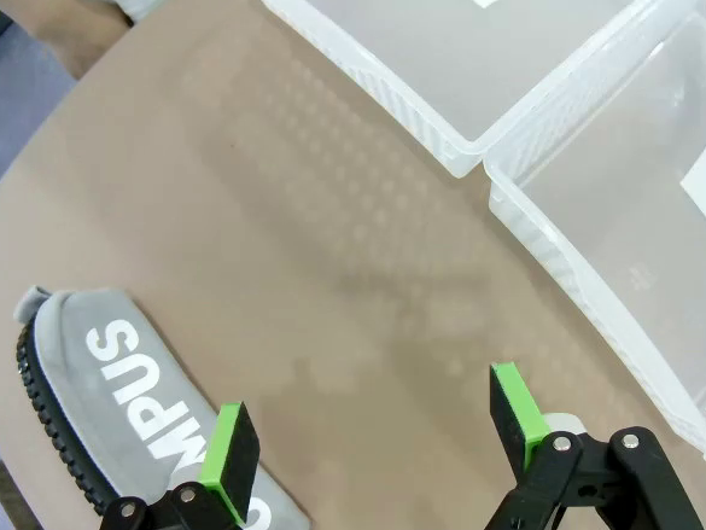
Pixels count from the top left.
(1) in the picture how much farther away the spot at (0, 147) is than the spot at (171, 434)
(A) 125.0 cm (B) 49.3 cm (C) 78.5 cm
Solution: (A) 125.0 cm
(2) What's the depth of the spot at (184, 164) in this frame?
(A) 27.4 cm (B) 16.5 cm
Solution: (A) 27.4 cm
(3) Give an estimate of the distance between the spot at (69, 406) and the spot at (0, 147).
(A) 678.0 cm (B) 203.7 cm (C) 111.6 cm (D) 371.6 cm
Solution: (B) 203.7 cm
(4) How far is the spot at (410, 102) from the spot at (85, 376)?
(A) 108.0 cm (B) 36.4 cm (C) 21.2 cm (D) 62.7 cm
Solution: (C) 21.2 cm
